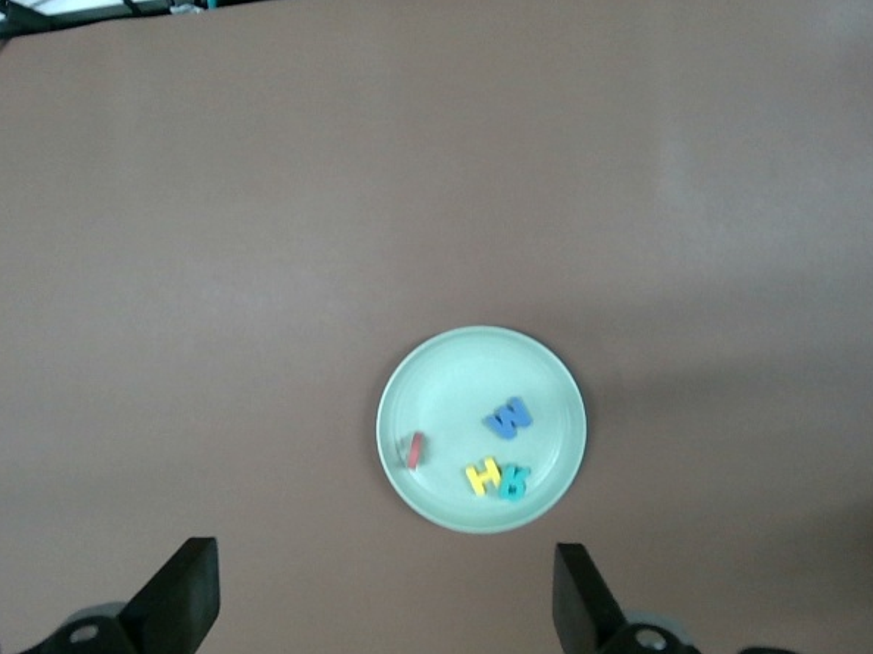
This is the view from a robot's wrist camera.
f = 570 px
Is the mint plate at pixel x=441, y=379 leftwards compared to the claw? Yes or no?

no

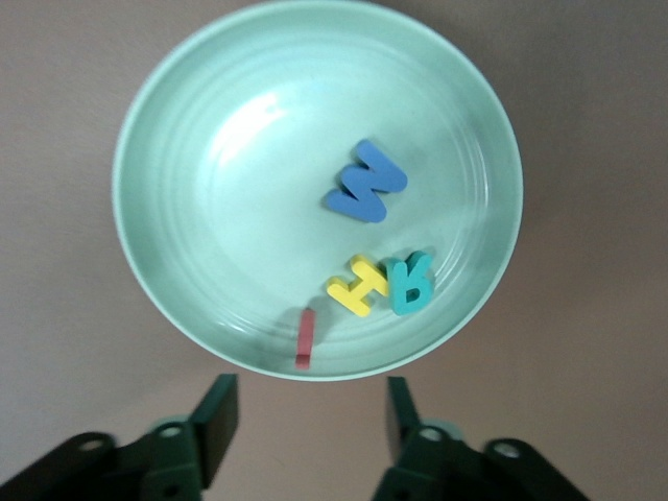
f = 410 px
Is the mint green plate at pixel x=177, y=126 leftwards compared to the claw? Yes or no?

yes

